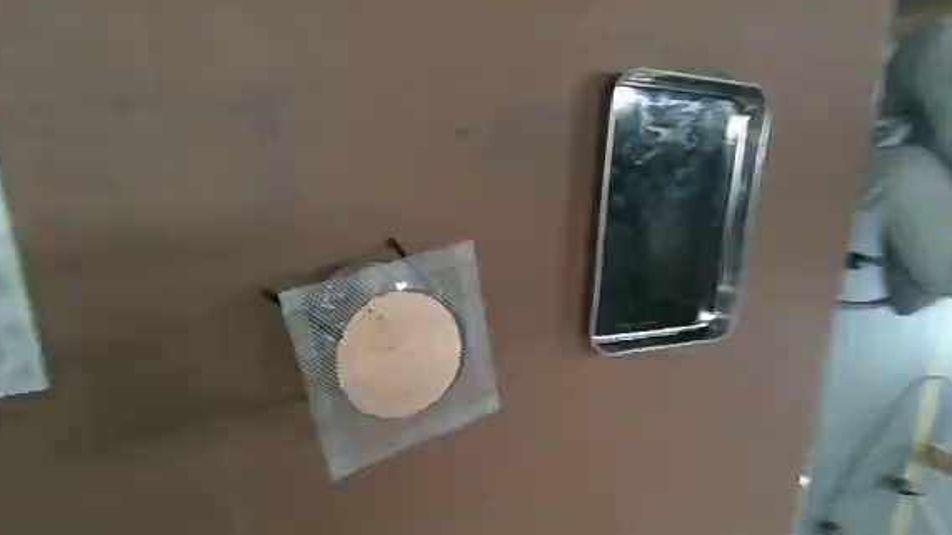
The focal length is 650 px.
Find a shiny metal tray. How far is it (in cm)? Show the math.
Pixel: (687, 135)
Edges: (665, 345), (693, 75)
Apparent size = sqrt((693 - 665)^2 + (345 - 75)^2) = 271 px
Physical size ≈ 26.5 cm
Depth = focal length * physical size / apparent size = 650 * 26.5 / 271 = 63.6 cm
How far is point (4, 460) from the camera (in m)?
0.42
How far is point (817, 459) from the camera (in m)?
2.36
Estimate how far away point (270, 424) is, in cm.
50.7
